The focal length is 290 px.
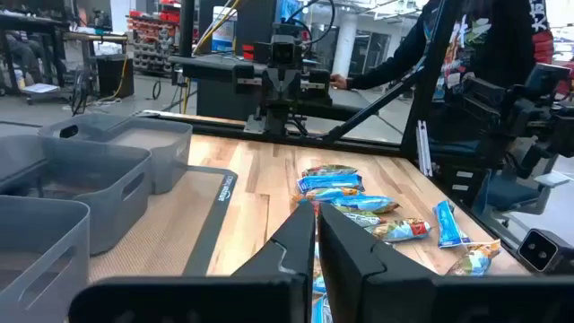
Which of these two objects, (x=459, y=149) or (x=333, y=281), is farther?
(x=459, y=149)

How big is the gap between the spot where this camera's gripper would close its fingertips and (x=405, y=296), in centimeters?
6.8

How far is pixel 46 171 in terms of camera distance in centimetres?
44.6

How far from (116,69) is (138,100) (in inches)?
22.33

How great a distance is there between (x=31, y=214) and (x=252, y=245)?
9.48 inches

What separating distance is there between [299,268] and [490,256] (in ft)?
1.356

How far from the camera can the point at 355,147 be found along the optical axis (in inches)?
30.64

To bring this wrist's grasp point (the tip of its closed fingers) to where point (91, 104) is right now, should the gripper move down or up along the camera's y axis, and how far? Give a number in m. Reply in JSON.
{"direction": "up", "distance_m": 0.662}

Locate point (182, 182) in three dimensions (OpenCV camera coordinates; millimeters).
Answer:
(-189, 32, 514)

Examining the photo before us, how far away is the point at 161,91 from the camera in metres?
3.696

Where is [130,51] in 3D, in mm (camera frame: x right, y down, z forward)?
(-2041, -1448, 3702)

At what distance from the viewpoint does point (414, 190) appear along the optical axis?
60.8cm

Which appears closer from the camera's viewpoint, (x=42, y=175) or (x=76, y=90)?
(x=42, y=175)

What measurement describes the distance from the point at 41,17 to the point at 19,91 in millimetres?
897

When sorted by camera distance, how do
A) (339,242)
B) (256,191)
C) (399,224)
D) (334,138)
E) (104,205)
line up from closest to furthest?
(339,242) → (104,205) → (399,224) → (256,191) → (334,138)

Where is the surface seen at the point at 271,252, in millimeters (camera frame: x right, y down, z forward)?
(-4, 21, 68)

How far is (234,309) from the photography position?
3.6 centimetres

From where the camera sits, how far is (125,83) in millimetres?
3569

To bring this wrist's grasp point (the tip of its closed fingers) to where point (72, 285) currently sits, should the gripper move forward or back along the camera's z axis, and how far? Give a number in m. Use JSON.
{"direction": "forward", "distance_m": 0.138}

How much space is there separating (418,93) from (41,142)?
770mm

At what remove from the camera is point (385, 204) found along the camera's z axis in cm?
49.2

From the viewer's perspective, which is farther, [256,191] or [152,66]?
[152,66]

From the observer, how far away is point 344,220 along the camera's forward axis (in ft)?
0.289

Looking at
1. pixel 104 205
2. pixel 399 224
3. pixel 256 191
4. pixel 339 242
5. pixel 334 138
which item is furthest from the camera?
pixel 334 138

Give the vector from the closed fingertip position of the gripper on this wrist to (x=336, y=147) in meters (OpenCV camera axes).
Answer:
(0.117, -0.064, 0.668)

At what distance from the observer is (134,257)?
13.54 inches

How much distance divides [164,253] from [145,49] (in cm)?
412.5
